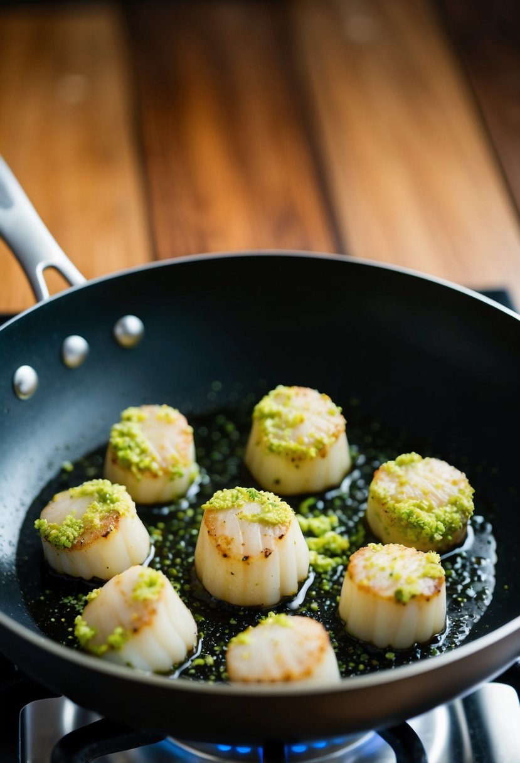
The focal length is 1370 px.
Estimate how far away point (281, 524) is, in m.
0.58
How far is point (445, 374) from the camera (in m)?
0.67
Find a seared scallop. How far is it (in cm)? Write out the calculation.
Location: (137, 621)
Edges: (84, 610), (197, 635)
Apparent size = √((197 − 84)² + (635 − 610)²) = 116 px
True size ≈ 4.6 cm
Distance from the camera = focal length × true size ÷ apparent size = 1370 × 4.6 ÷ 116 = 54.3 cm
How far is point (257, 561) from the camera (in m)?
0.57
